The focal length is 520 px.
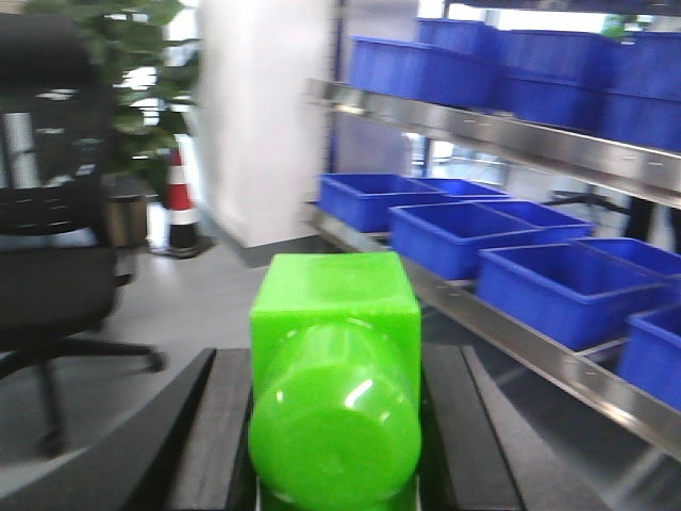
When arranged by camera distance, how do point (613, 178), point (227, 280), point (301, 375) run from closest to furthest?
point (301, 375) < point (613, 178) < point (227, 280)

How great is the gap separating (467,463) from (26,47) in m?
1.806

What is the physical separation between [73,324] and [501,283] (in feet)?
3.888

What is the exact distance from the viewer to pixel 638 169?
111.1cm

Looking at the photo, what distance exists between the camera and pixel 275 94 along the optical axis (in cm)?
232.5

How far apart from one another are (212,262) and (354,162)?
89.6 centimetres

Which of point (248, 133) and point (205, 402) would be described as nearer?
point (205, 402)

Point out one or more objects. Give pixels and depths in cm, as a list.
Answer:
- green block (334, 352): 8.4 cm

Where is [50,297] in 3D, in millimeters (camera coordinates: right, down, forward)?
(-760, 175, 1455)

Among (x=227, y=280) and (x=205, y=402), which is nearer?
(x=205, y=402)

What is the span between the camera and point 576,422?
1.829 m

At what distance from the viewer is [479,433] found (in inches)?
3.23

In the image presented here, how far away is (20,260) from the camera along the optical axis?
1.647m

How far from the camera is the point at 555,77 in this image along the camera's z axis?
154.9 cm

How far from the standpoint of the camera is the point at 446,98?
1723 millimetres

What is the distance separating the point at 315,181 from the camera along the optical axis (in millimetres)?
2587

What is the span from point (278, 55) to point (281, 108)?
0.725 feet

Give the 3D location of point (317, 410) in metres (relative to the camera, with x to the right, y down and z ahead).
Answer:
(-0.002, 0.027, 0.080)
